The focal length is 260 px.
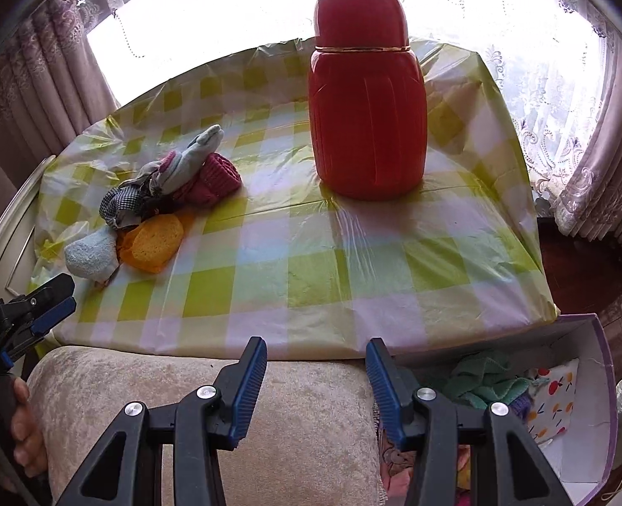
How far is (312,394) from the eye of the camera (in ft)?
0.493

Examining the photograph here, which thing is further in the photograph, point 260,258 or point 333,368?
point 260,258

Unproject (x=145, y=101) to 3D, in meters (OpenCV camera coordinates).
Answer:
(-0.446, -0.425, 0.505)

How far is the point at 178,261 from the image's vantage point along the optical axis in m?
0.284

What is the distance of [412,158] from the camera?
0.806 ft

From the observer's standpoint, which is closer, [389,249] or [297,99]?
[389,249]

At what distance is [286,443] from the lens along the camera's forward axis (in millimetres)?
113

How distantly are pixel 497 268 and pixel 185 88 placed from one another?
0.719 m

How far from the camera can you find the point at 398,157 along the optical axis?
0.645 ft

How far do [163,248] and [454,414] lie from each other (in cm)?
32.0

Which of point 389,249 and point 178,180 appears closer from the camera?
point 389,249

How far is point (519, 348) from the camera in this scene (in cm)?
23.7

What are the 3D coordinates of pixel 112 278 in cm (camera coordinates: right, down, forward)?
(-29.1, 3.0, 29.5)

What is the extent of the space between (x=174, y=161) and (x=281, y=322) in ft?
0.798

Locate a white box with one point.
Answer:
[587, 410]

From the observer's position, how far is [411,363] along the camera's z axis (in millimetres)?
219

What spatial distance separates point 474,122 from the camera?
10.19 inches

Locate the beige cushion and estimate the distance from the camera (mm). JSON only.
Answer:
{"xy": [297, 440], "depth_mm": 116}

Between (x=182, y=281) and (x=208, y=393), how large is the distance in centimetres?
22.3
